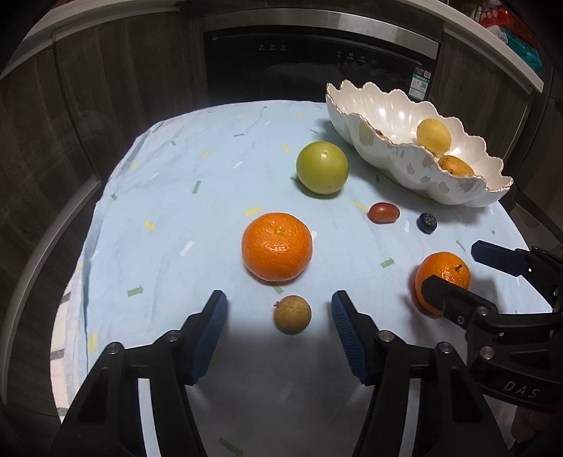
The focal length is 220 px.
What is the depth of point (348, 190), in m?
0.204
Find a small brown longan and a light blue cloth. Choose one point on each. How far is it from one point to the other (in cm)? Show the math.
Small brown longan: pixel (292, 315), depth ≈ 11.4 cm
Light blue cloth: pixel (197, 197), depth ≈ 18.8 cm
Difference in the image plane ≈ 11.6 cm
Depth difference = 18.8 - 11.4 = 7.4 cm
Distance = √(difference in the image plane² + depth difference²) = √(11.6² + 7.4²) = 13.8 cm
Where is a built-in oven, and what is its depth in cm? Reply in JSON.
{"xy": [317, 60], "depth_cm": 37.9}
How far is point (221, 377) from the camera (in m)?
0.104
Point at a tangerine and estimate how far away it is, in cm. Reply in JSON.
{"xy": [277, 247], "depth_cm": 12.4}
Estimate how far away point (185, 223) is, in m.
0.169
